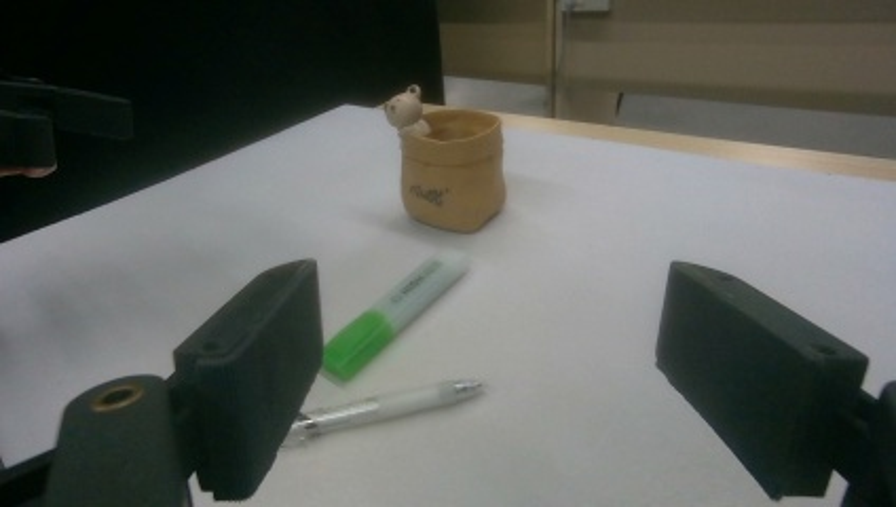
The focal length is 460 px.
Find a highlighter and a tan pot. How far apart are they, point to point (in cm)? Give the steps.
Highlighter: at (360, 343), depth ≈ 25.6 cm
Tan pot: at (453, 174), depth ≈ 33.5 cm
Offset in the image plane ≈ 12.0 cm
Depth offset = 33.5 - 25.6 = 7.9 cm
Straight-line distance = √(offset in the image plane² + depth offset²) = √(12.0² + 7.9²) = 14.4 cm
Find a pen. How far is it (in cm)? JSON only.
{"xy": [383, 406], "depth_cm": 22.5}
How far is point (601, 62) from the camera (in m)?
1.63
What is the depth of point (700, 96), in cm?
151.8
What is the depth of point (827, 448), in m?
0.07
